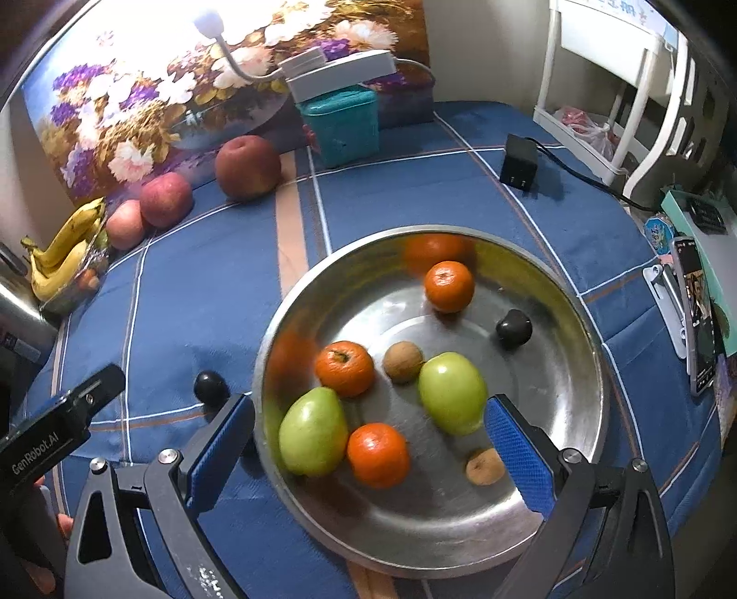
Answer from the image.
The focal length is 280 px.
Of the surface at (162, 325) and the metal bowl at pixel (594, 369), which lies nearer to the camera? metal bowl at pixel (594, 369)
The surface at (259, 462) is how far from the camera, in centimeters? 17
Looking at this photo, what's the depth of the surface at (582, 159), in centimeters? 33
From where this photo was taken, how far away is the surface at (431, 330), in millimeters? 203
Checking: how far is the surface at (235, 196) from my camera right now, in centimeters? 28
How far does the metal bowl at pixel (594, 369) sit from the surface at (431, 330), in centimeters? 13
